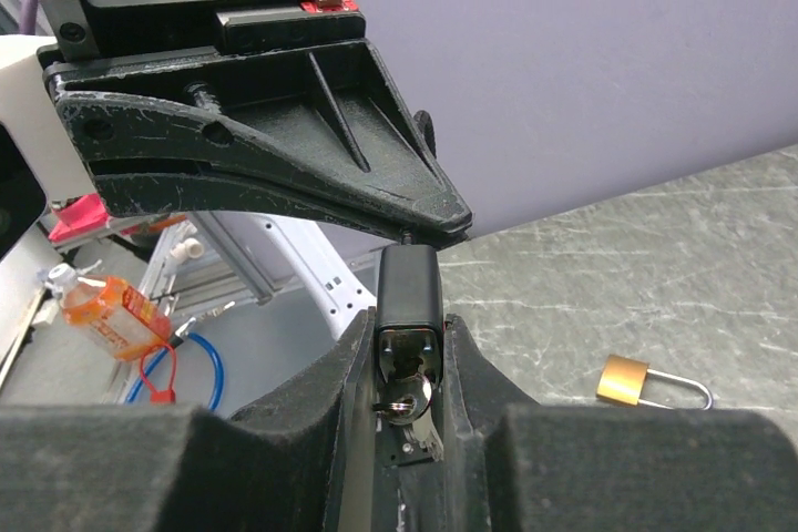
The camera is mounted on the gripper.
> Suppose the image is cut down the middle and the two halves trade places. Would the brass padlock then sit in the right-hand half?
No.
> Someone behind the camera has a finger on the brass padlock. Should I tell them to slide it right or left to reach the orange bottle @ <109, 310>?
Left.
